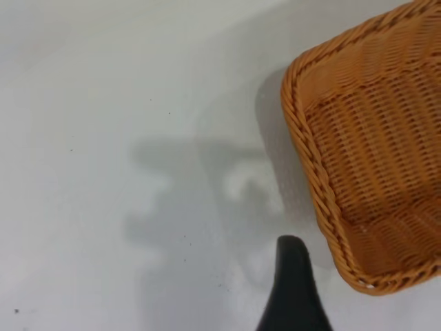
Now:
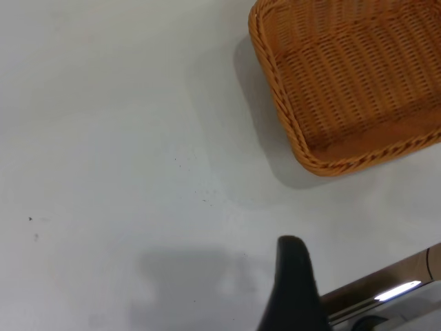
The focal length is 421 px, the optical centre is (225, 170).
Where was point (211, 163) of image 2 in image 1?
[226, 237]
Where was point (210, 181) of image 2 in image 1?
[225, 259]
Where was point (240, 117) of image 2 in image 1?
[262, 178]
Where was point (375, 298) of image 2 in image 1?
hidden
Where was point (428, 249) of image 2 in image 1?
out of view
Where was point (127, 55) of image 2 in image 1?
[118, 100]
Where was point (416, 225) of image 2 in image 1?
out of view
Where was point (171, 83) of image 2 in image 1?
[176, 137]
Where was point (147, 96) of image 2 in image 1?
[146, 154]
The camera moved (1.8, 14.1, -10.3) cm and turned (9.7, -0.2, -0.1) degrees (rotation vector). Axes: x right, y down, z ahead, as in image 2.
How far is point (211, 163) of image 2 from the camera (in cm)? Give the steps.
Match in image 1: (226, 237)
Lens distortion: small
With the camera's turn undone = (226, 237) rotated by (-9.7, 0.2, 0.1) degrees = (227, 313)
Shift in y = 313 - 163 = 150 px
Pixels from centre = 313 - 170 = 143 px
Depth = (focal length × move down - pixels from centre × move ahead) / shift = (421 × 14.1 - 143 × (-10.3)) / 150 = (5936.1 - (-1472.9)) / 150 = 7409 / 150 = 49.4 cm
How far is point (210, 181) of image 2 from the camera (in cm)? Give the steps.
Match in image 1: (225, 259)
Lens distortion: small
With the camera's turn undone = (225, 259) rotated by (-9.7, 0.2, 0.1) degrees = (226, 337)
Shift in y = 337 - 181 = 156 px
Pixels from centre = 337 - 170 = 167 px
Depth = (focal length × move down - pixels from centre × move ahead) / shift = (421 × 14.1 - 167 × (-10.3)) / 156 = (5936.1 - (-1720.1)) / 156 = 7656.2 / 156 = 49.1 cm
